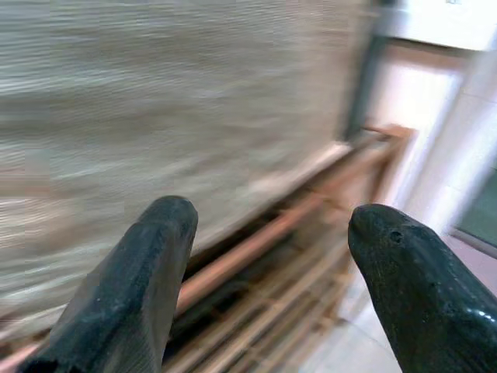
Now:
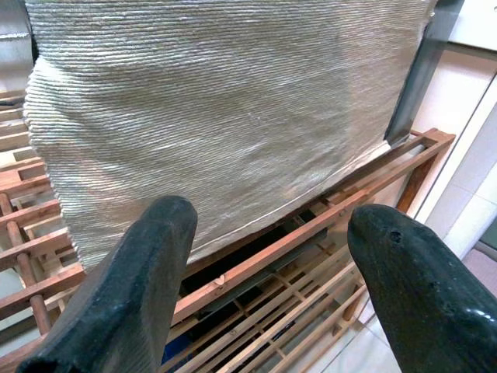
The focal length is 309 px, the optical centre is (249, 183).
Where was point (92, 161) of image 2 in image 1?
out of view
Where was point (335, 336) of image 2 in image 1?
[320, 336]
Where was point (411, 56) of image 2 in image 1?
[357, 56]
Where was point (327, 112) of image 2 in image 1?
[269, 118]
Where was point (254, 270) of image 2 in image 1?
[209, 282]
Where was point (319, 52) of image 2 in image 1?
[249, 60]
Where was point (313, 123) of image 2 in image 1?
[255, 130]
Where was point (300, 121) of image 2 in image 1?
[240, 130]
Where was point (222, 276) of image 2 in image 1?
hidden
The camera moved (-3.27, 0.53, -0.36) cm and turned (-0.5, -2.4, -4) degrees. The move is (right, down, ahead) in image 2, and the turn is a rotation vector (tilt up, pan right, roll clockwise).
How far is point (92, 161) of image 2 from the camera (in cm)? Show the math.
Same point in image 1: out of view, so can't triangulate
Estimated depth ≈ 15.0 cm
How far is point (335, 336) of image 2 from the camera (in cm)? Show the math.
Same point in image 1: (320, 336)
Lens distortion: small
With the camera's turn undone = (320, 336) rotated by (0.5, 2.4, 4) degrees = (323, 339)
Shift in x = 323 - 335 = -12 px
Pixels from centre = 323 - 249 = 74 px
Depth = (focal length * move right - pixels from centre * move ahead) / shift = (309 * (-3.27) - 74 * (-0.36)) / (-12) = (-1010.43 - (-26.64)) / (-12) = -983.79 / (-12) = 82.0 cm
